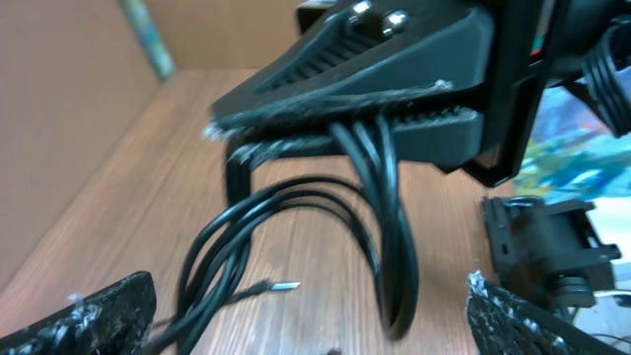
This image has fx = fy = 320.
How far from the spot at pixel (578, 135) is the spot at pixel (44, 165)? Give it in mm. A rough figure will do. 1243 millimetres
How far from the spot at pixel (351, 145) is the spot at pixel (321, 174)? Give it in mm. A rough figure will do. 499 millimetres
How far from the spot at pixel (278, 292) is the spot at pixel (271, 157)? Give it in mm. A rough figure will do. 401 millimetres
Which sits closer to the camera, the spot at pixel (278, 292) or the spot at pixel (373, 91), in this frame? the spot at pixel (373, 91)
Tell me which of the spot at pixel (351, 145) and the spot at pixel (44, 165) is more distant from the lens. the spot at pixel (44, 165)
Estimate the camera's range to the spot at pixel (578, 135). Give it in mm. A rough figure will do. 866 millimetres
